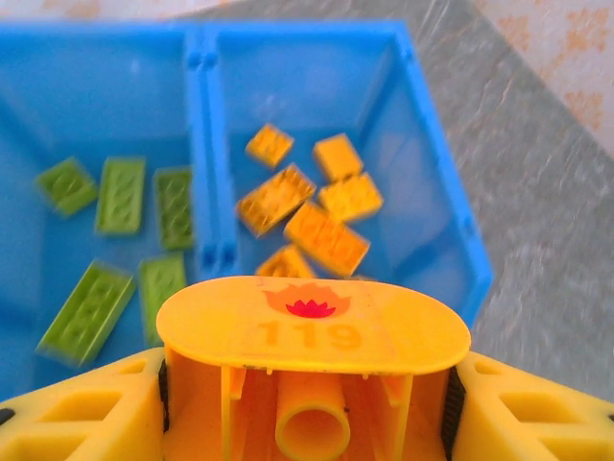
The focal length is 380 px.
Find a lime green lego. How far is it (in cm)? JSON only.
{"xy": [80, 330], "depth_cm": 25.7}
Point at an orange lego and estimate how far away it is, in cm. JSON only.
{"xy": [318, 234], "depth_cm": 30.5}
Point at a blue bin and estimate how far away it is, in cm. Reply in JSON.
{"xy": [176, 95], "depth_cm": 30.0}
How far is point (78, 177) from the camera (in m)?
0.299
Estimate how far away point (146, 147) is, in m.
0.338
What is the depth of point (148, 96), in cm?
29.7
